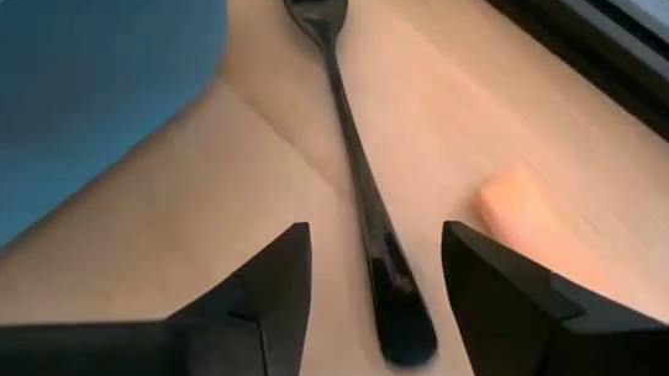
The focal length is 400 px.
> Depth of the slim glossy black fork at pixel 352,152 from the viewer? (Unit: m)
0.138 meters, roughly.
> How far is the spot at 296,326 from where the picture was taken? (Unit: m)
About 0.087 meters from the camera.
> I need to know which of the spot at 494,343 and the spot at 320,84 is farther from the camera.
It's the spot at 320,84.
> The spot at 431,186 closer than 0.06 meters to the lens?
No
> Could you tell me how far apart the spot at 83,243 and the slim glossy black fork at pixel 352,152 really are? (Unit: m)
About 0.092 meters, straight-line.
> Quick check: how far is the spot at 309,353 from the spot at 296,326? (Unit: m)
Just about 0.039 meters.
